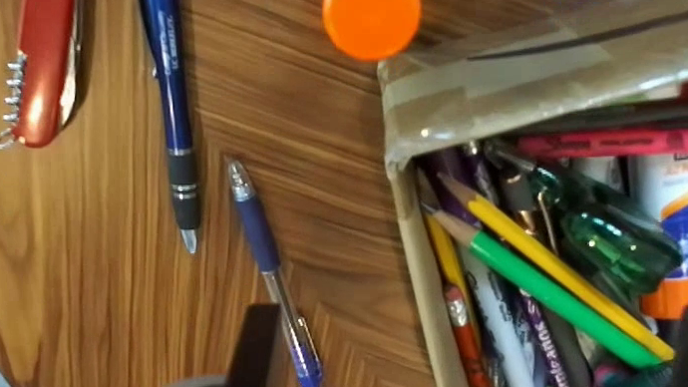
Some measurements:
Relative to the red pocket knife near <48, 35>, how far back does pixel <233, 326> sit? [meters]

0.074

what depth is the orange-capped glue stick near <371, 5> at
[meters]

0.205

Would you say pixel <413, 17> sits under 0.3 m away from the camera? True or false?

True.

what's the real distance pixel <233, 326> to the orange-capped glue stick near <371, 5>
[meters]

0.218

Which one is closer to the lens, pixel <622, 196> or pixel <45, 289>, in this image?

pixel <622, 196>

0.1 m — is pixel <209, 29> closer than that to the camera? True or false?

False.

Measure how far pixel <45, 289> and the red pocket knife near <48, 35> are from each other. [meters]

0.135

